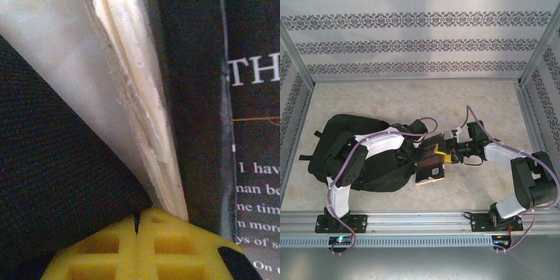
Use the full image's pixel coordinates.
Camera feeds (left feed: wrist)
How far should you strafe to line up with the black bag fabric seen at (9,162)?
Answer: left: 2.9cm
In the eye-in-hand camera, how far vertically is the black bag fabric seen at (9,162) from the gripper's approach line?
Answer: up: 3.9cm
